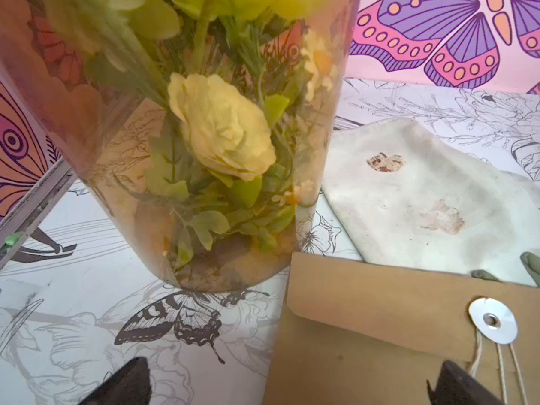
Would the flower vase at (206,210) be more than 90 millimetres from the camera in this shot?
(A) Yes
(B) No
(A)
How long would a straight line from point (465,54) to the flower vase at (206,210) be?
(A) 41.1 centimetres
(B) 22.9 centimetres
(A)
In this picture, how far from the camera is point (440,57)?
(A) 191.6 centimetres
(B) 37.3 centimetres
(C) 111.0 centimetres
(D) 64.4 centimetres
(B)
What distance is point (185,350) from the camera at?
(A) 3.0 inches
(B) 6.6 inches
(B)
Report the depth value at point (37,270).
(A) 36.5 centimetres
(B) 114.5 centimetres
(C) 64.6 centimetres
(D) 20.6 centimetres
(D)
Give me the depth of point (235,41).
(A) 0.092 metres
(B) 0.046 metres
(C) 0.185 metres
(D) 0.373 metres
(A)
